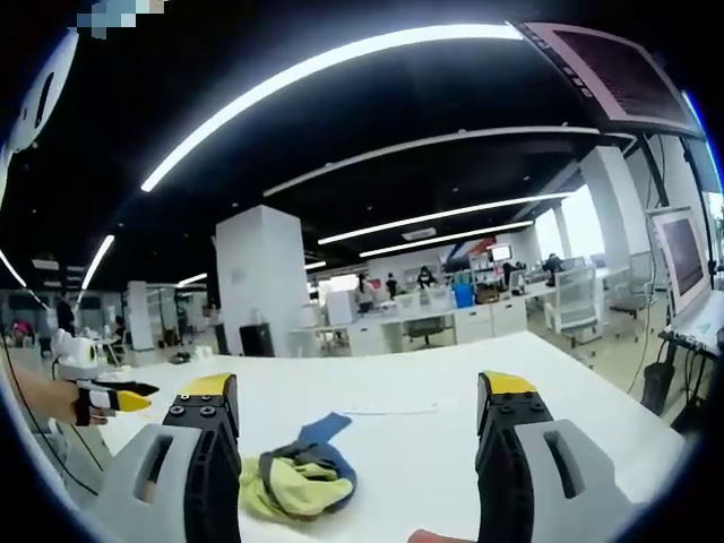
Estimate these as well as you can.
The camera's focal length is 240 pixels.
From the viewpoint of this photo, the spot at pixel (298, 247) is 3.88 m away.
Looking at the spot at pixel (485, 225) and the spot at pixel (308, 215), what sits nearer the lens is the spot at pixel (308, 215).
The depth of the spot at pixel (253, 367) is 1.22 m.
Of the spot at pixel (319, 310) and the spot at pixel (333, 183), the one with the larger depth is the spot at pixel (333, 183).
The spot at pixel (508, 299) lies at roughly 2.11 m from the camera.
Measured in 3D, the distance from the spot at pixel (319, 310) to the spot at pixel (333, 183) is 1.92 m.
